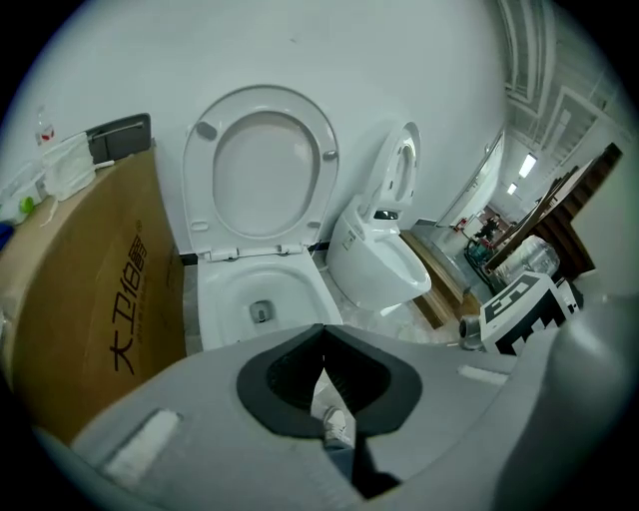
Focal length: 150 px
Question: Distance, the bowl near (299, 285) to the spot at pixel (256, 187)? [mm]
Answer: 332

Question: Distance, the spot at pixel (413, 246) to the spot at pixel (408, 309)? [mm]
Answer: 729

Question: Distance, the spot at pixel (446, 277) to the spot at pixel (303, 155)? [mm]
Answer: 1691

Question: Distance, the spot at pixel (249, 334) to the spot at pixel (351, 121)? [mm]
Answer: 928

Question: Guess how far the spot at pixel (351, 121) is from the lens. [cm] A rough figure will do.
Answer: 53

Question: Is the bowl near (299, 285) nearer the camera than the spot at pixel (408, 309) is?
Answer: yes

